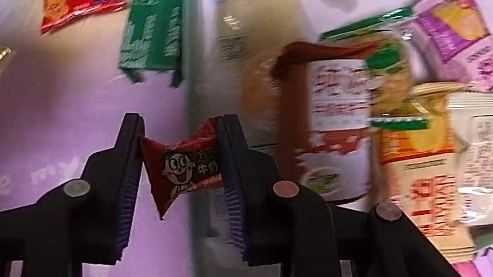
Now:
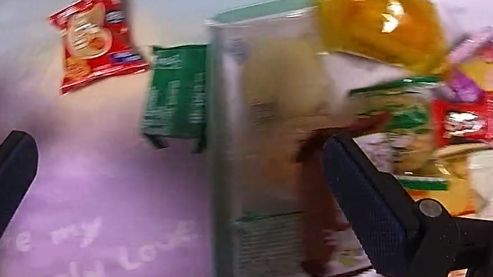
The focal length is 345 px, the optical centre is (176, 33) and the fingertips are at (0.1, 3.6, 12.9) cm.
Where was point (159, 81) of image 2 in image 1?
[136, 16]
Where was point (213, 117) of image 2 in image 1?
[188, 50]
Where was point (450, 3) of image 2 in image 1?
out of view
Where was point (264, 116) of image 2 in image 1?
[240, 50]
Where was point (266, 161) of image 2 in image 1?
[241, 93]
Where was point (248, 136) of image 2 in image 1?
[222, 69]
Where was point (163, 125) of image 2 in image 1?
[139, 58]
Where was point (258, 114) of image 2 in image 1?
[233, 49]
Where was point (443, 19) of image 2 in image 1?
out of view
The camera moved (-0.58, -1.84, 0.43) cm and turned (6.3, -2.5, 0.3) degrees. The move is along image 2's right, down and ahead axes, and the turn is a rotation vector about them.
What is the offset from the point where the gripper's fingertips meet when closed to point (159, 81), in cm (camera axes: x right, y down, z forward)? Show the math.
Match in image 1: (136, 16)
Lens distortion: small
Corrected for the turn = (136, 16) rotated by (-6.3, 2.5, -0.3) degrees = (151, 54)
Disparity in y = 54 − 81 = -27 px
Pixels from centre = 54 − 33 = 21 px
Depth = (focal length × move down − pixels from centre × move ahead) ÷ disparity = (345 × (-1.84) − 21 × 0.43) ÷ (-27) = (-634.8 − 9.03) ÷ (-27) = -643.83 ÷ (-27) = 23.8 cm
Right of the camera = (x − centre x) × depth ÷ focal length = (159 − 176) × 23.8 ÷ 345 = -1.2 cm
Down from the camera = (y − centre y) × depth ÷ focal length = (81 − 33) × 23.8 ÷ 345 = 3.3 cm
From the fingertips = (right, down, depth) − fingertips = (-1.2, 3.3, 23.8) − (0.1, 3.6, 12.9) = (-1.3, -0.3, 10.9) cm
Would the fingertips close on that exact spot? no
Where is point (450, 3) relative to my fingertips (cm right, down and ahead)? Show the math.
Match in image 1: out of view, so can't triangulate
Estimated depth ≈ 21.7 cm
Right of the camera ≈ 22.5 cm
Down from the camera ≈ -2.4 cm
From the fingertips = (right, down, depth) − fingertips = (22.5, -2.4, 21.7) − (0.1, 3.6, 12.9) = (22.4, -6.0, 8.8) cm
Would the fingertips close on that exact spot? no
